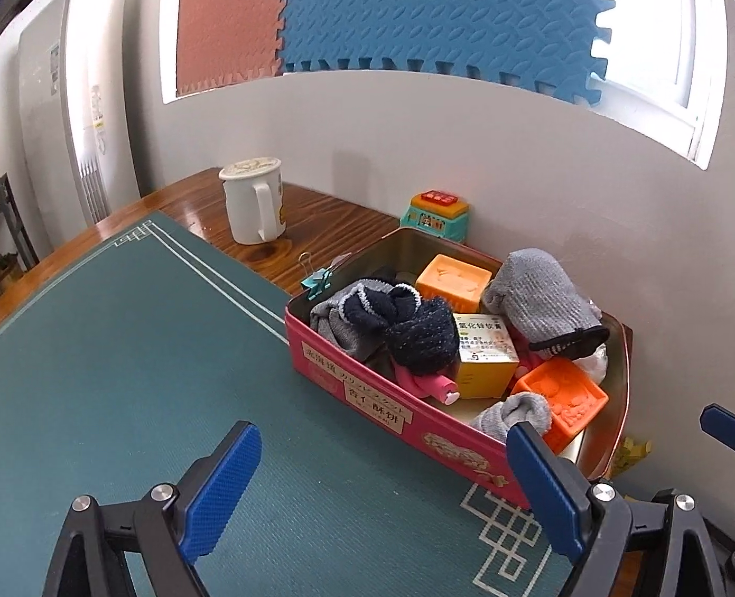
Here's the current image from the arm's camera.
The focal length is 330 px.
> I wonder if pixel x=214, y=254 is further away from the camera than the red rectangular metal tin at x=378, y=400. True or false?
True.
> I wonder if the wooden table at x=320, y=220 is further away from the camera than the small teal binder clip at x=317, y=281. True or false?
True.
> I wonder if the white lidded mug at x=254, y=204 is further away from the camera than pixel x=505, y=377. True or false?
True.
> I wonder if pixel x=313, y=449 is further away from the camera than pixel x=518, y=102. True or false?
False.
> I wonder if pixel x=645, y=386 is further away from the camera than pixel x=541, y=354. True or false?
True.
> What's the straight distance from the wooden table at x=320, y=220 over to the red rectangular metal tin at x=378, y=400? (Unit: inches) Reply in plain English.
Close to 13.3 inches.
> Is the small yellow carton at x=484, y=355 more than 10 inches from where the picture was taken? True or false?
False.
